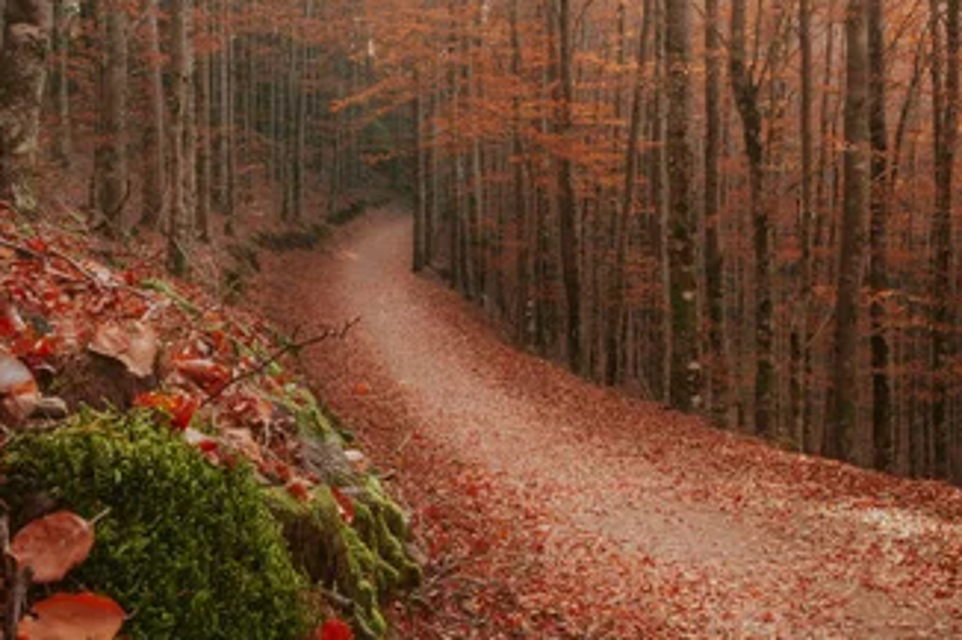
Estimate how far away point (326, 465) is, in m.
4.35
